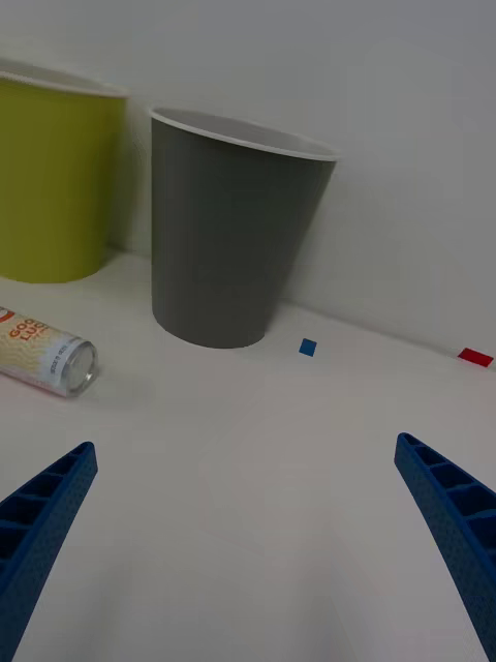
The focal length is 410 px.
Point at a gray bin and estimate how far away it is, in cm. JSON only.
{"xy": [227, 249], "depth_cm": 40.4}
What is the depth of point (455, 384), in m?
0.536
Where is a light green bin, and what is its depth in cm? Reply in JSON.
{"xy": [53, 186], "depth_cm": 44.7}
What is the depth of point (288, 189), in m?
0.374
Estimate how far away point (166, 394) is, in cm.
39.7
